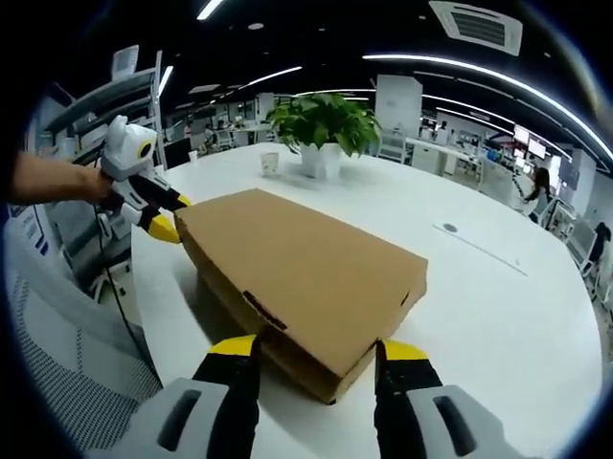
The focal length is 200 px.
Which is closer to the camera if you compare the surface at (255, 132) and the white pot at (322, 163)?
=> the white pot at (322, 163)
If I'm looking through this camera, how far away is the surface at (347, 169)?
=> 79.6 cm
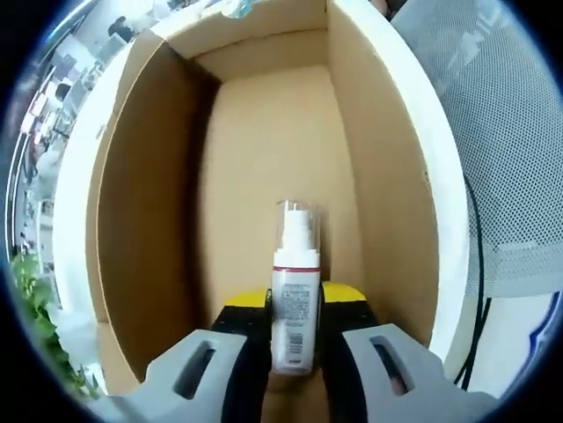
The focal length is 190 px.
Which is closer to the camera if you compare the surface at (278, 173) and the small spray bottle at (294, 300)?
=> the small spray bottle at (294, 300)
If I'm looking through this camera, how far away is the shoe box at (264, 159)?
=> 15.4 cm
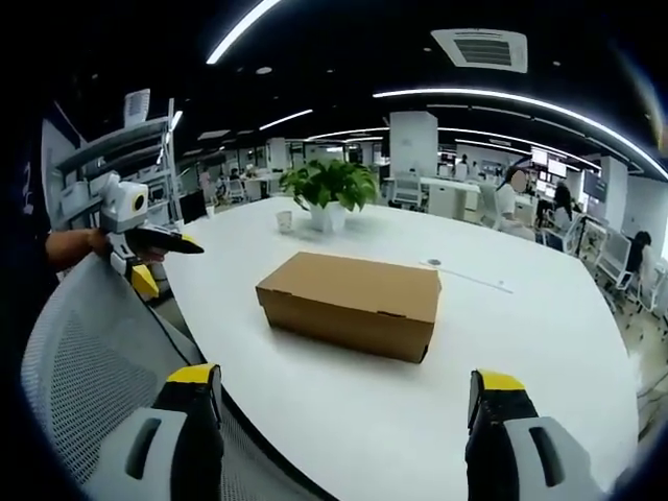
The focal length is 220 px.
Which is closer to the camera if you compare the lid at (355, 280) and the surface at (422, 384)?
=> the surface at (422, 384)
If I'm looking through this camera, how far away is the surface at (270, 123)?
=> 475.6 cm
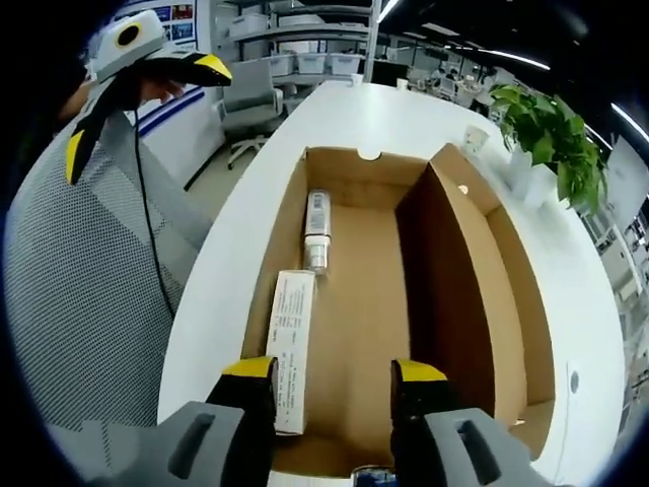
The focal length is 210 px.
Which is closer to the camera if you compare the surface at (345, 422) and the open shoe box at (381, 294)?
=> the surface at (345, 422)
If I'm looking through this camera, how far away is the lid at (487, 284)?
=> 14.4 cm
